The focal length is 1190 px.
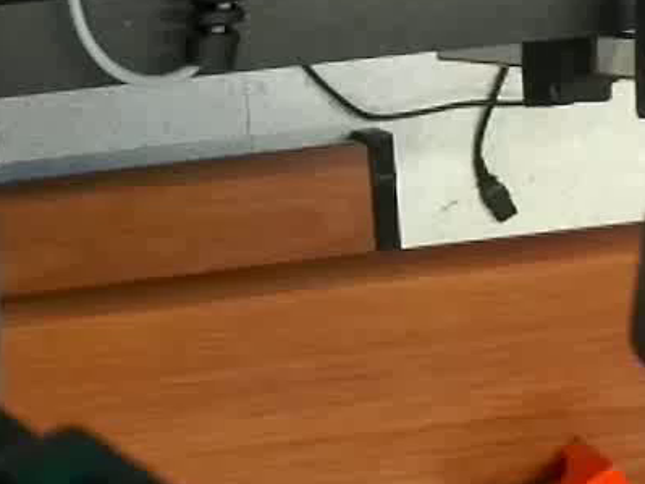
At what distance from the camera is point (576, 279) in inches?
20.28

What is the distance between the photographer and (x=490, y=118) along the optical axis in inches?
53.41

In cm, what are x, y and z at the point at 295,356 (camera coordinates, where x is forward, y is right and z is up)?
(49.3, -1.2, -4.6)

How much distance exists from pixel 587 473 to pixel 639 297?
34.8 centimetres

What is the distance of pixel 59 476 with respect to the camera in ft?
0.300

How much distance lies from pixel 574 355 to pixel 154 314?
175 mm

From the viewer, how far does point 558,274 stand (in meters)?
0.513

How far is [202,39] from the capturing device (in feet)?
1.460

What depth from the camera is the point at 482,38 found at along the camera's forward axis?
483 mm

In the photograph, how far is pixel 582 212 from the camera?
141.4 cm

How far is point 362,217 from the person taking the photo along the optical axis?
1036 mm

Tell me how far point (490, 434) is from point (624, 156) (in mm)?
945

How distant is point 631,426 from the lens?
20.96 inches

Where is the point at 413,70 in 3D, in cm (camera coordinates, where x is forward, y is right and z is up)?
(132.7, 9.7, 19.0)

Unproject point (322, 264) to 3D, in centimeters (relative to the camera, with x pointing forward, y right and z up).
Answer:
(50.1, -0.1, -0.9)
